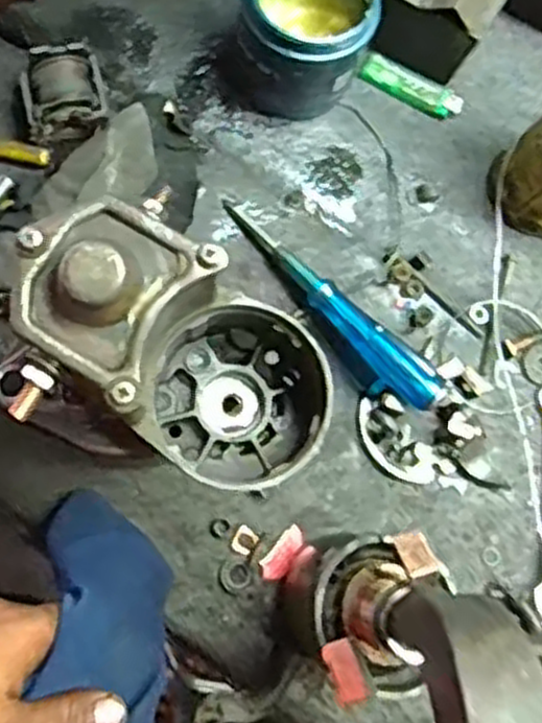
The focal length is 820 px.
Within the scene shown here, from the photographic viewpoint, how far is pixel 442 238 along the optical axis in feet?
1.99

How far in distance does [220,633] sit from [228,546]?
0.05 metres

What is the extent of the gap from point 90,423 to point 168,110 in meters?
0.25

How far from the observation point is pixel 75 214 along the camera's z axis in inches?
11.97

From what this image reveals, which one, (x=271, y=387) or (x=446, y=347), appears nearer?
(x=271, y=387)

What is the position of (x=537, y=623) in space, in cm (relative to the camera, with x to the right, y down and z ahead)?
(16.0, 15.4, 55.5)

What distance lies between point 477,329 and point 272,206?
0.17 meters

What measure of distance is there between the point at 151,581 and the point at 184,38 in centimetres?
39.8

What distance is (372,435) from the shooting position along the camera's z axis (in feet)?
1.88

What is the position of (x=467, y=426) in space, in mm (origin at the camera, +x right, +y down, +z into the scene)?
(126, 38, 567)

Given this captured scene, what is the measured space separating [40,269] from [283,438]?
15.0cm

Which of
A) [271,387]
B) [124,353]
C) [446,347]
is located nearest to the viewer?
[124,353]

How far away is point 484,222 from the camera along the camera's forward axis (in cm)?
61.6

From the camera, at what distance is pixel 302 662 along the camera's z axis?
21.12 inches

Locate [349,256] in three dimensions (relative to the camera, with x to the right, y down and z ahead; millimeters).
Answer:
(55, -78, 596)

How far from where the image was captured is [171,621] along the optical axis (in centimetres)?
53.5

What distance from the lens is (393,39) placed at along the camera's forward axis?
0.61m

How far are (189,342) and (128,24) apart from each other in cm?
34.0

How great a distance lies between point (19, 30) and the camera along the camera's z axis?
608mm

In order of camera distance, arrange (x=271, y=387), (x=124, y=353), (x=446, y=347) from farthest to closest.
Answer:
(x=446, y=347) → (x=271, y=387) → (x=124, y=353)

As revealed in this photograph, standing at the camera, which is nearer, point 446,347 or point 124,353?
point 124,353

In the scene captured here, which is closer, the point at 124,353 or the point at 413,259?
the point at 124,353

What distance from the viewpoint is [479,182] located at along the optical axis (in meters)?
0.62
